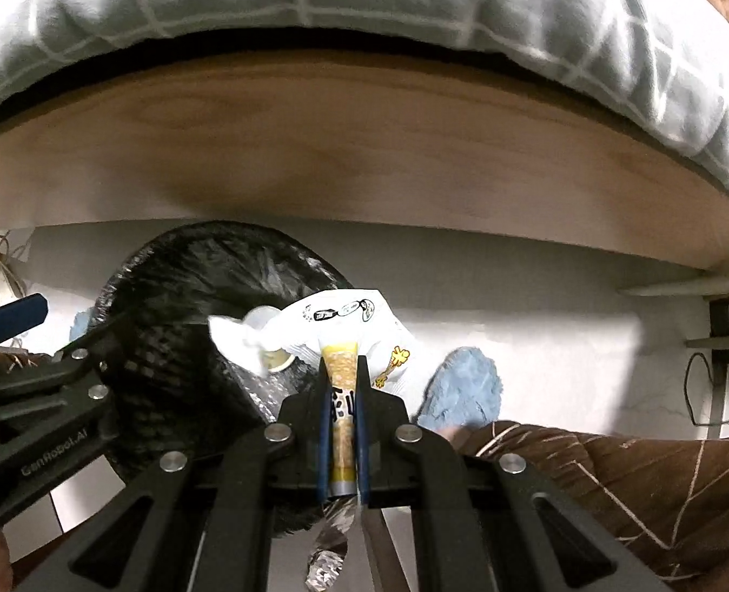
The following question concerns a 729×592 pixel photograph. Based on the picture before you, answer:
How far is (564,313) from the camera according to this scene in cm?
55.1

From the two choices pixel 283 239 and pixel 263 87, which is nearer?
pixel 263 87

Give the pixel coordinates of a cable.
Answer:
[686, 381]

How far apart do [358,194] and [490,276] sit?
0.39 meters

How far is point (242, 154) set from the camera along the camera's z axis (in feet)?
0.57

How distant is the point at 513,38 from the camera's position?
0.07m

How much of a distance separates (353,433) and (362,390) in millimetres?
14

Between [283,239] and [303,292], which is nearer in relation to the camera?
[283,239]

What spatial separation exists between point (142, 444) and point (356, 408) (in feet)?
0.97

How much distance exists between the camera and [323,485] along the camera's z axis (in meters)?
0.07

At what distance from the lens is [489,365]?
481 mm

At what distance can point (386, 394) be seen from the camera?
0.316ft

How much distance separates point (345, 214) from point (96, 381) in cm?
21.3

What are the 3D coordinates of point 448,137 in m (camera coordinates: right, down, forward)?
(0.045, -0.082, 0.156)

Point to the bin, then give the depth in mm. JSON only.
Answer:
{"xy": [185, 269], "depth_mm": 295}

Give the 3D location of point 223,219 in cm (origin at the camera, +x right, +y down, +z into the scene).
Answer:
(-12.3, -6.7, 26.9)

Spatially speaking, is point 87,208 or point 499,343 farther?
point 499,343

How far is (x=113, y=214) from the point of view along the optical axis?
0.789ft

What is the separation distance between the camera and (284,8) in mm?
68
